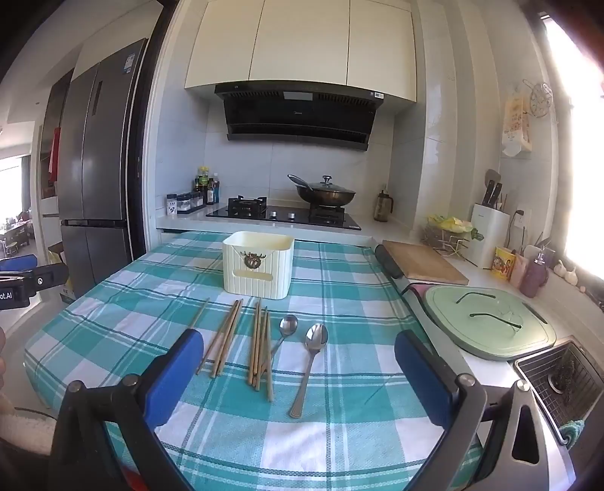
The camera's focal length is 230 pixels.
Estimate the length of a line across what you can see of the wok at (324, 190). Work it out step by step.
Actual size ≈ 29.1 cm
Endpoints: (297, 190), (354, 191)
Apparent size = √((354 − 297)² + (191 − 190)²) = 57 px
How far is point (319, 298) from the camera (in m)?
0.562
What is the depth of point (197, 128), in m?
1.179
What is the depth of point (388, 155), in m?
1.319
